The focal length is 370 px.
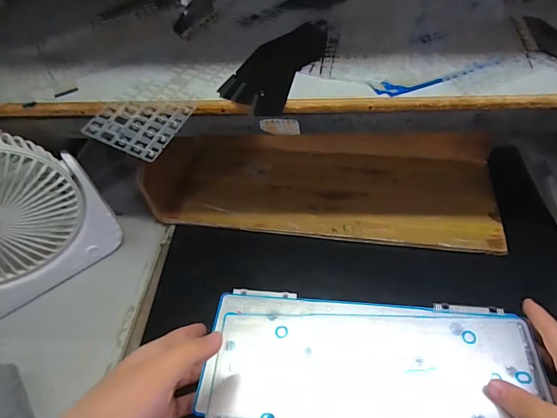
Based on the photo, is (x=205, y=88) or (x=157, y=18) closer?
(x=205, y=88)

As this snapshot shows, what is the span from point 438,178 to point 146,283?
0.398 m

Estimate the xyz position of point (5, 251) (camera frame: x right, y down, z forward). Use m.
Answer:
(-0.286, 0.045, 0.402)

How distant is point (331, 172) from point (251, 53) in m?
0.216

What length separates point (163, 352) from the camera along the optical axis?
274 mm

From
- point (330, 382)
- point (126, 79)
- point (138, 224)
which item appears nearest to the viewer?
point (330, 382)

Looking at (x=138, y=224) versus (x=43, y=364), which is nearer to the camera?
(x=43, y=364)

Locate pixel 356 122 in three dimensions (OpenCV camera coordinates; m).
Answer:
(0.068, -0.076, 0.318)

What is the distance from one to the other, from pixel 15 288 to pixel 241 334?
27.3 cm

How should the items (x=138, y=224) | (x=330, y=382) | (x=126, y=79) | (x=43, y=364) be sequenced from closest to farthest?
(x=330, y=382) → (x=126, y=79) → (x=43, y=364) → (x=138, y=224)

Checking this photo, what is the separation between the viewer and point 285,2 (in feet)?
1.381

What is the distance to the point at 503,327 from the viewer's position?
32.6 cm

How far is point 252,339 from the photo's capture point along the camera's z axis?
34.5 centimetres

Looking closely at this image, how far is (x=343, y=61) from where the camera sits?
32.7cm

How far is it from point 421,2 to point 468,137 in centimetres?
18.8

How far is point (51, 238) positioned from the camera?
42.5cm

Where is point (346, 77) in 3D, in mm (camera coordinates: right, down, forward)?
(59, -113, 313)

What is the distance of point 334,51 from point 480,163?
0.270 metres

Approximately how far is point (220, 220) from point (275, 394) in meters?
0.232

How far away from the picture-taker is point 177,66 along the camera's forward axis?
0.361 metres

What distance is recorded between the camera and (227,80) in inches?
13.16

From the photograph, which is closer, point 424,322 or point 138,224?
point 424,322

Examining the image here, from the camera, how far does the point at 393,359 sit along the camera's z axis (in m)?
0.316
